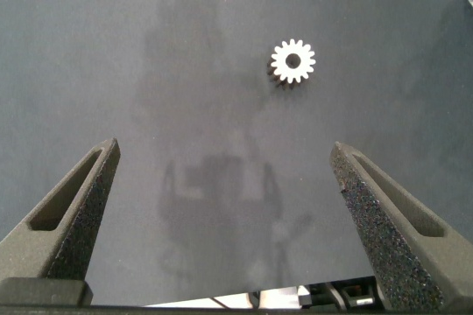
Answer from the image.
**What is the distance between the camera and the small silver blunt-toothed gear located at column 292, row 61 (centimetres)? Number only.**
28.7

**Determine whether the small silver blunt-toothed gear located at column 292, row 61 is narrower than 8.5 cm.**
yes

